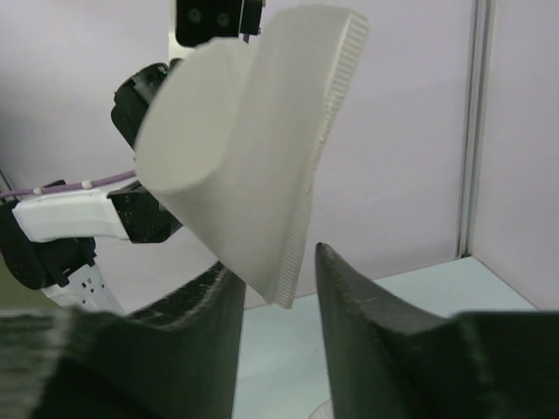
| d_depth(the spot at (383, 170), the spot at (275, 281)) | 66.2 centimeters |
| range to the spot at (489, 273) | 81.6 centimeters |
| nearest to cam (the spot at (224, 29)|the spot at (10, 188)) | The spot at (224, 29) |
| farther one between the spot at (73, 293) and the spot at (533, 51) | The spot at (533, 51) |
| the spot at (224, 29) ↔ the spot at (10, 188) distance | 67.8 centimeters |
